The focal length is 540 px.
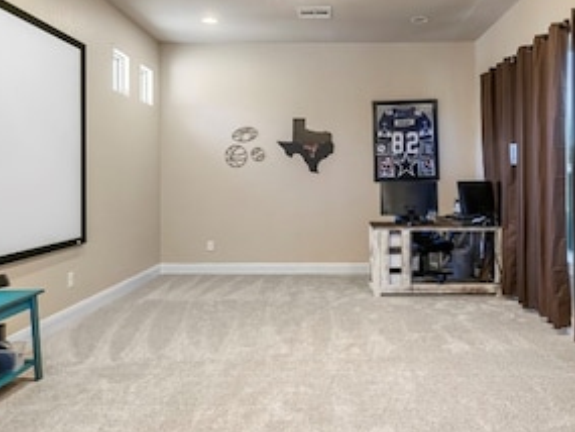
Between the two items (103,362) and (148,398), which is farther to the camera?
(103,362)

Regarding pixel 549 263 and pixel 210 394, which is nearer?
pixel 210 394

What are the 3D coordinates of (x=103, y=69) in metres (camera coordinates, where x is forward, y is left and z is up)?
(5.28, 1.75, 1.43)

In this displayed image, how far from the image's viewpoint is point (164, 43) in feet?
22.7

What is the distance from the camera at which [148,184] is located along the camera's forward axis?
664 cm

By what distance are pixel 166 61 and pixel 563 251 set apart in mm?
5187

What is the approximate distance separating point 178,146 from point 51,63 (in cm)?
286

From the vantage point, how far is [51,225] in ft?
14.2

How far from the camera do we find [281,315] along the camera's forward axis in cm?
487

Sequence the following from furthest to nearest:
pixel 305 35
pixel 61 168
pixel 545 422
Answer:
pixel 305 35, pixel 61 168, pixel 545 422

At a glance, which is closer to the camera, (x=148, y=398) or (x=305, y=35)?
(x=148, y=398)

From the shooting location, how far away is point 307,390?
10.3 feet

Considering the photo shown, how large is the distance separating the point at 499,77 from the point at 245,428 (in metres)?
4.47

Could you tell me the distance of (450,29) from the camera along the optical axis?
6.11 metres

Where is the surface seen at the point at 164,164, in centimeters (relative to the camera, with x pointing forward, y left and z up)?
(710, 156, 69)

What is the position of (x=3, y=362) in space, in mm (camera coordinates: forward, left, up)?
(3284, 1604, -817)

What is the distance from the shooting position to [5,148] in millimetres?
3731

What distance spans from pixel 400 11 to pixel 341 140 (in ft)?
6.26

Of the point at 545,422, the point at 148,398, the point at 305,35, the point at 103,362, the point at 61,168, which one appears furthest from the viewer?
the point at 305,35

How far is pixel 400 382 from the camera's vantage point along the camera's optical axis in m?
3.20

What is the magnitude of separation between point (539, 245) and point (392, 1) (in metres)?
2.68

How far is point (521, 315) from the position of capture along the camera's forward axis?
4650mm

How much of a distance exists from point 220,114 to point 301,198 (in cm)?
151
